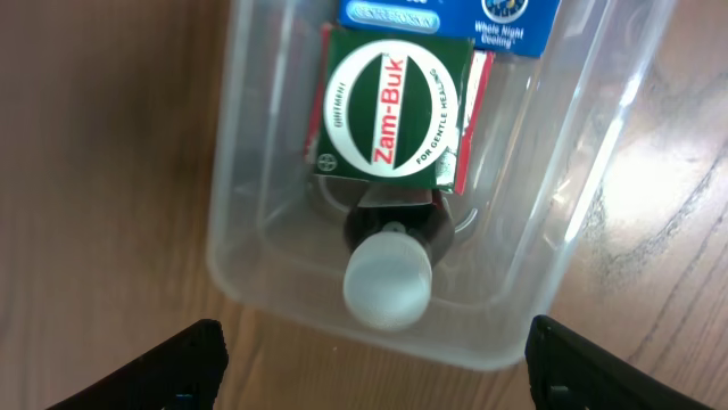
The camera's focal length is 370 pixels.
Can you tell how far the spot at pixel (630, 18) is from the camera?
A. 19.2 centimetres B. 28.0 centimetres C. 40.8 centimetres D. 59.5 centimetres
A.
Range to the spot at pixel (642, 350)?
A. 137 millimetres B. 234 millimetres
B.
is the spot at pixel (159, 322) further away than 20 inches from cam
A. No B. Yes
A.
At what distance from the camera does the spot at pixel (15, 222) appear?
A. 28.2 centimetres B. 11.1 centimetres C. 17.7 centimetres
A.
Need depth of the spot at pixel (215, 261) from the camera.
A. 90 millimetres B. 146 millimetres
B.
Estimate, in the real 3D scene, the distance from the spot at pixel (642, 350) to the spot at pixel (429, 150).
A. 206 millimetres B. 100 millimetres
A.
